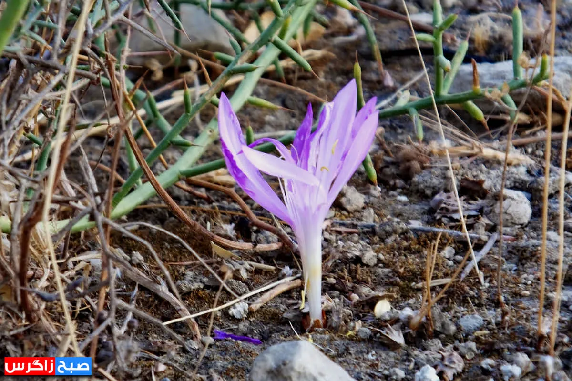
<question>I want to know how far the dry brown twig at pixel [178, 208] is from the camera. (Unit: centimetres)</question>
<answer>By my estimate, the dry brown twig at pixel [178, 208] is 45.7 centimeters from the camera.</answer>
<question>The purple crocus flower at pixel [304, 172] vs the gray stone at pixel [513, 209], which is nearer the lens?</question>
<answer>Out of the purple crocus flower at pixel [304, 172] and the gray stone at pixel [513, 209], closest to the camera is the purple crocus flower.</answer>
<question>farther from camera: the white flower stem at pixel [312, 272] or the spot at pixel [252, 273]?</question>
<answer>Between the white flower stem at pixel [312, 272] and the spot at pixel [252, 273], the greater distance from the camera belongs to the spot at pixel [252, 273].</answer>
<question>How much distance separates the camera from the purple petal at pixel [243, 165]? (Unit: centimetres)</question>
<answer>The depth of the purple petal at pixel [243, 165] is 41.1 centimeters.</answer>
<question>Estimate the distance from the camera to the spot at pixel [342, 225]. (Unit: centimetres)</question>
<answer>Seen from the camera, the spot at pixel [342, 225] lies at a depth of 52.1 centimeters.</answer>
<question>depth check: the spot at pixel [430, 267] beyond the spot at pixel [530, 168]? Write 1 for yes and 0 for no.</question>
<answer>0</answer>
